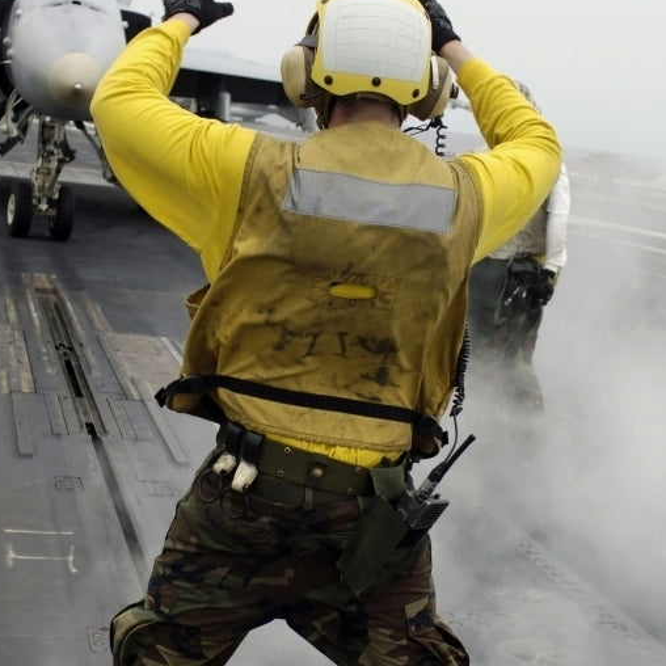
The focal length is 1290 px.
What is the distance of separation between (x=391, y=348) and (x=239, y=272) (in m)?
0.28

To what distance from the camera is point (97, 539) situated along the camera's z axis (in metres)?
4.25

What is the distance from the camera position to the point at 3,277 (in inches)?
341

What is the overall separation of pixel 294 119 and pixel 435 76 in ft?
43.8

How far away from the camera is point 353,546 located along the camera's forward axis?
2.15 meters

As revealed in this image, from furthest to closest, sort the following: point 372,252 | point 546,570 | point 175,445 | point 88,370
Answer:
point 88,370, point 175,445, point 546,570, point 372,252

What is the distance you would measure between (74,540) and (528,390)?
2619 mm

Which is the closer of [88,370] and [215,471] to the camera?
[215,471]

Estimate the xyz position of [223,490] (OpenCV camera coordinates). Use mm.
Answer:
(-185, 267, 2163)

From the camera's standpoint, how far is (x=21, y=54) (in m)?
8.67

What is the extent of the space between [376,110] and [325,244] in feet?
0.86

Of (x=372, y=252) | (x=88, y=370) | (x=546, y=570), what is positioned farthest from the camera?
(x=88, y=370)

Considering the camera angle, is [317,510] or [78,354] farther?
[78,354]

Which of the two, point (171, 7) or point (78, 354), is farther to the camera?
point (78, 354)

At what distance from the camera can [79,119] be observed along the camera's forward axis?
902 cm

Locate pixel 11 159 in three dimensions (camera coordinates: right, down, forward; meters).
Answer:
(-3.84, -2.07, 15.45)

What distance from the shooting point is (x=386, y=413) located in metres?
2.17

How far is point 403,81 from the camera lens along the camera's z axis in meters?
2.10

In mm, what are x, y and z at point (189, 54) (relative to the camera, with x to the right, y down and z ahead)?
(-1567, -3036, 14184)

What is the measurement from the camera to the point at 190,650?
88.4 inches

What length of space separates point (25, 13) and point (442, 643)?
24.8 feet

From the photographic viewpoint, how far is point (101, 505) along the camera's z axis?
14.9ft

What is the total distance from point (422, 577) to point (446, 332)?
439 millimetres
